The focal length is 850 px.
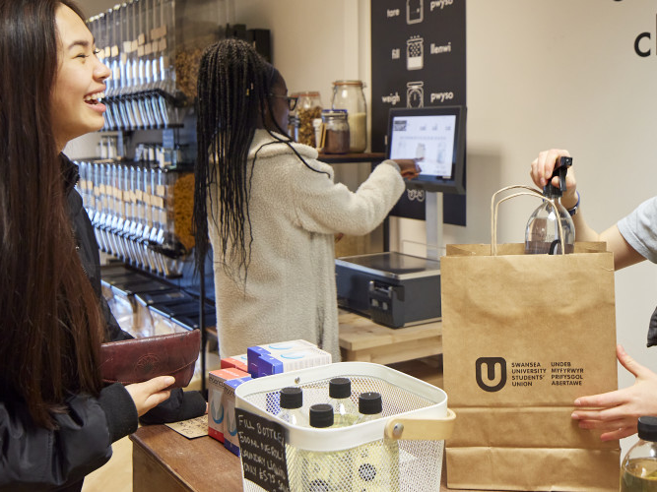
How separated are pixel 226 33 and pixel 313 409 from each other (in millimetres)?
3609

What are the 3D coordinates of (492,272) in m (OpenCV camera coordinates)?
(0.24, 0.04, 1.21)

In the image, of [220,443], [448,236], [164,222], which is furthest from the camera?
[164,222]

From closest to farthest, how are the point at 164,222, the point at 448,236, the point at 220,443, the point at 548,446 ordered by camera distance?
the point at 548,446
the point at 220,443
the point at 448,236
the point at 164,222

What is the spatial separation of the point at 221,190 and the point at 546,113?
1277 millimetres

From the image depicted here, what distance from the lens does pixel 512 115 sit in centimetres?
335

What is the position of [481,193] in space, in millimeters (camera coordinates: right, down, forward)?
(644, -222, 3547)

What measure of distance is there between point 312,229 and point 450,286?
1.61 m

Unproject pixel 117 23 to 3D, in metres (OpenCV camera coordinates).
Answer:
(-1.22, -1.30, 5.05)

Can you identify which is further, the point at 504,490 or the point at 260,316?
the point at 260,316

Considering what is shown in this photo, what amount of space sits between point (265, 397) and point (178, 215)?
3.04 meters

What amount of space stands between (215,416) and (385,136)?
262 cm

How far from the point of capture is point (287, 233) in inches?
111

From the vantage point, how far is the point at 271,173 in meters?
2.75

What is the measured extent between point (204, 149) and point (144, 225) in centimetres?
194

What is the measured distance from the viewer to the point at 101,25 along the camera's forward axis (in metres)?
5.31

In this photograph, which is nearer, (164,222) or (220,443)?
(220,443)

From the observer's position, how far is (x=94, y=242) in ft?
5.46

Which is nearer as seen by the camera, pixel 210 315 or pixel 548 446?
pixel 548 446

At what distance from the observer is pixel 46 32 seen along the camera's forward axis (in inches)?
50.4

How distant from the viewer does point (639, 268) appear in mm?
2819

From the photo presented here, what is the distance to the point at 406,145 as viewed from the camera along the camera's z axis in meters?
3.51

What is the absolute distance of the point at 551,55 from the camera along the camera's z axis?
124 inches
